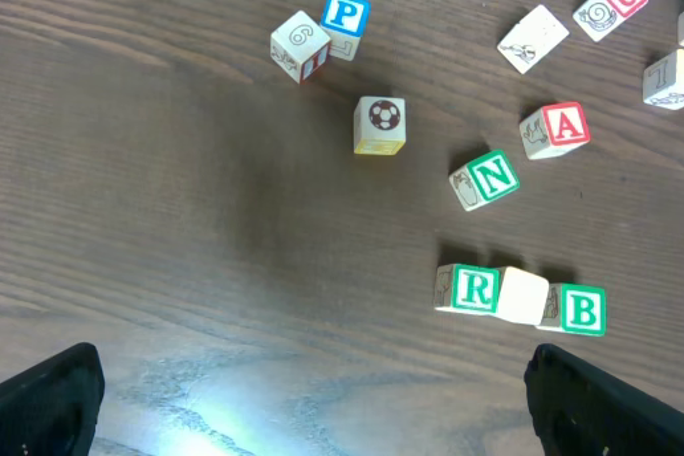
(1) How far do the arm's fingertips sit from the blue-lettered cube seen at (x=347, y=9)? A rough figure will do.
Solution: Roughly 27 centimeters.
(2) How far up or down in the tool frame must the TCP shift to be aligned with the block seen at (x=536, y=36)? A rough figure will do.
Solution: Up 5 centimeters.
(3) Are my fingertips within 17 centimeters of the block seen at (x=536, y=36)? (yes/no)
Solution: No.
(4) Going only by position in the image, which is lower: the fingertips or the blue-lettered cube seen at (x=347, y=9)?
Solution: The fingertips.
